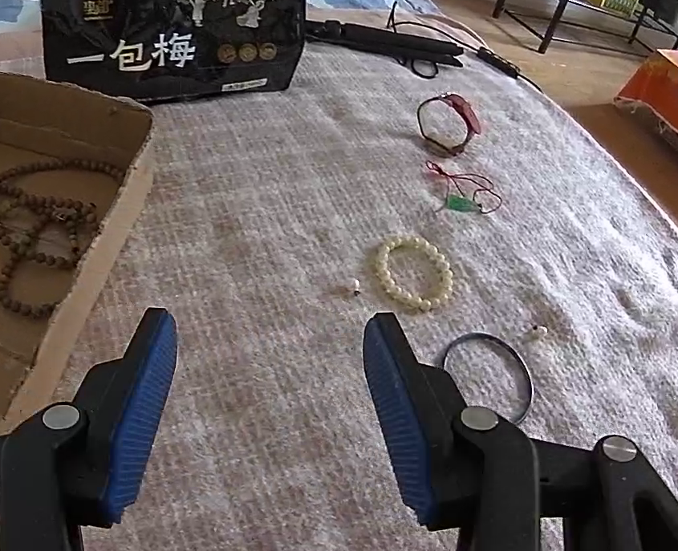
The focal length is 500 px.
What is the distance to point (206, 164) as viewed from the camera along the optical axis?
36.4 centimetres

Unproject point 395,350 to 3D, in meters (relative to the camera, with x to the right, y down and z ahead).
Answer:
(0.013, 0.017, 0.109)

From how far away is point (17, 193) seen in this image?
10.90 inches

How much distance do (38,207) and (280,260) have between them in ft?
0.54

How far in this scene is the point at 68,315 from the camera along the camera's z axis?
8.18 inches

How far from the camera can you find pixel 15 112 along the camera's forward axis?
29.4 cm

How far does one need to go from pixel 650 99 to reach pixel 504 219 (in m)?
1.58

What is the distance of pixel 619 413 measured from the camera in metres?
0.32

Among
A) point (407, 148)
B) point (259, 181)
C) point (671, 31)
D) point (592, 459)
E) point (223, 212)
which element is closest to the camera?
point (592, 459)

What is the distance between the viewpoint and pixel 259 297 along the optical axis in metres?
0.30

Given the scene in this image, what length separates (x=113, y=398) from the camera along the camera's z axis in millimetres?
84

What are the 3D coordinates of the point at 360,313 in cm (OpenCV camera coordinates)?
(1.4, 2.4, 31.5)

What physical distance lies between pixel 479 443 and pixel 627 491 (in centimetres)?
2.8

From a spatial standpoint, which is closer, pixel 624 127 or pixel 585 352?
pixel 585 352

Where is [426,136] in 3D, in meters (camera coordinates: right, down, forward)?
(0.087, -0.132, 0.464)

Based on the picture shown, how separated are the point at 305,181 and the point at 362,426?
19.8 centimetres

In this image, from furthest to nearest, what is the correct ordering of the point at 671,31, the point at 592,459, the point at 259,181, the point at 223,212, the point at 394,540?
the point at 671,31 → the point at 259,181 → the point at 223,212 → the point at 394,540 → the point at 592,459

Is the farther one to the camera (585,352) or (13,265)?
(585,352)

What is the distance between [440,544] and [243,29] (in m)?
0.42

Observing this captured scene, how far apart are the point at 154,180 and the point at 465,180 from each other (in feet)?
0.89

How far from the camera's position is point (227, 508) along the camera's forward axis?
0.22 m

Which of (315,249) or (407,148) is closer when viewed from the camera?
(315,249)

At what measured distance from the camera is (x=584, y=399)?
0.32 metres
